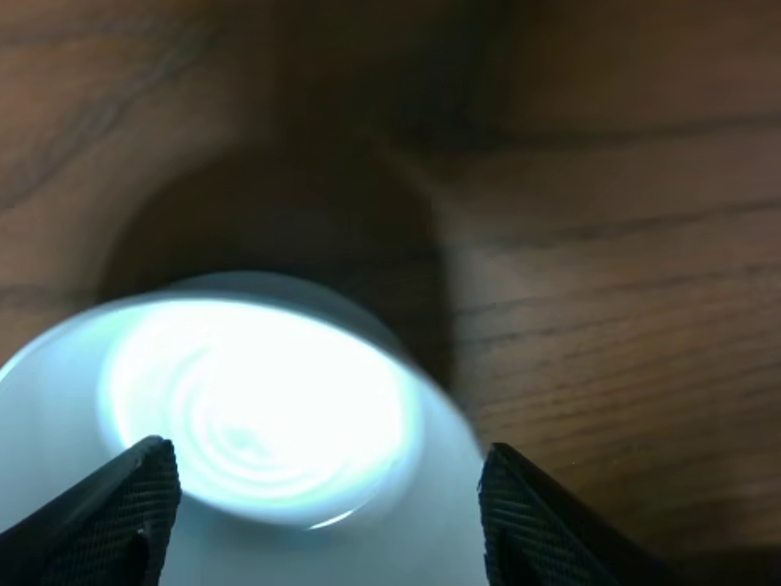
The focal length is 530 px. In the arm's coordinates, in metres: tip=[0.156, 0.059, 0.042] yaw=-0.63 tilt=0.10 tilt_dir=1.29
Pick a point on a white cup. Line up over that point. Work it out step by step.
White cup: at (235, 363)
Where the gripper would land: (329, 355)
Error right in the image ≈ -0.026 m
Error up in the image ≈ -0.003 m
Image right, in the arm's axes = (cos(yaw), sin(yaw)) = (cos(-0.63), sin(-0.63)) = (0.808, -0.589)
Image up, in the arm's axes = (-sin(yaw), cos(yaw)) = (0.589, 0.808)
Move = error right × image right + error up × image up = -0.026 × (0.808, -0.589) + (-0.003) × (0.589, 0.808) = (-0.023, 0.013) m
Target = tip + move = (0.156, 0.059) + (-0.023, 0.013) = (0.133, 0.072) m
Distance to move = √((-0.023)² + 0.013²) = 0.026 m
Lined up already (within 0.02 m)? 0.026 ≥ 0.02, so no
